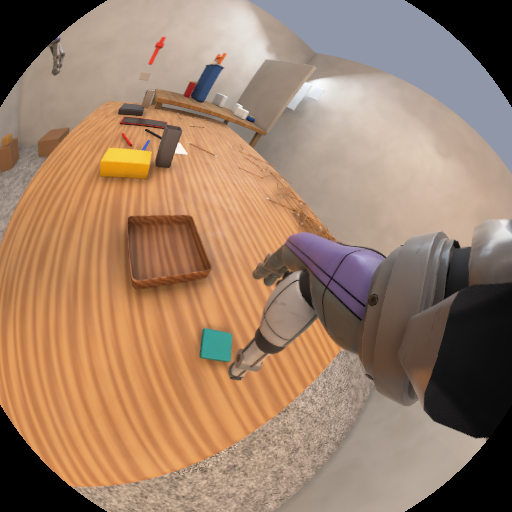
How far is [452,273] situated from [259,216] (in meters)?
0.541

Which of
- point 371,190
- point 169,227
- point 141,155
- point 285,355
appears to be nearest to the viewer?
point 285,355

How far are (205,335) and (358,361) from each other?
6.057 ft

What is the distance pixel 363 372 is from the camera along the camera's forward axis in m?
1.308

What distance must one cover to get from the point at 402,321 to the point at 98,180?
0.548m

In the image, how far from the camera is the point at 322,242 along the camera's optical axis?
0.098 m

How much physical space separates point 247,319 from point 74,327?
11.50 inches

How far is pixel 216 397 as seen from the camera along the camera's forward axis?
0.643 ft

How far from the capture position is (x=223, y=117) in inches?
46.22

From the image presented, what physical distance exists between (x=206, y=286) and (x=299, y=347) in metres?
0.222

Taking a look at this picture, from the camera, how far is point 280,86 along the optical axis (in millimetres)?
1233

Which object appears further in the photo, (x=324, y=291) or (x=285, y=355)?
(x=285, y=355)

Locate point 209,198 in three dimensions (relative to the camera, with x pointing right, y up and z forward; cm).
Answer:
(-13.2, 16.3, 47.6)

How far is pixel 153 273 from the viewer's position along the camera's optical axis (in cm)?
26.4

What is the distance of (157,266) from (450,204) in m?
2.147

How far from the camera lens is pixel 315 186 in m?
2.042

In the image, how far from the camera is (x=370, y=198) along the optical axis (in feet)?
5.107

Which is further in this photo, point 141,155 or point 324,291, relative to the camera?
point 141,155

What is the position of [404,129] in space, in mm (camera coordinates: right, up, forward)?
(1564, 1332, 1062)

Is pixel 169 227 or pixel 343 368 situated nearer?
pixel 169 227

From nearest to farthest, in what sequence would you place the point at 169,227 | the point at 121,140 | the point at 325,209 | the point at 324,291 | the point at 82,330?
the point at 324,291 < the point at 82,330 < the point at 169,227 < the point at 121,140 < the point at 325,209

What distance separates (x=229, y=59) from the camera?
1321mm

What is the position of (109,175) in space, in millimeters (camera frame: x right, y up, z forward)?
(-377, 207, 316)
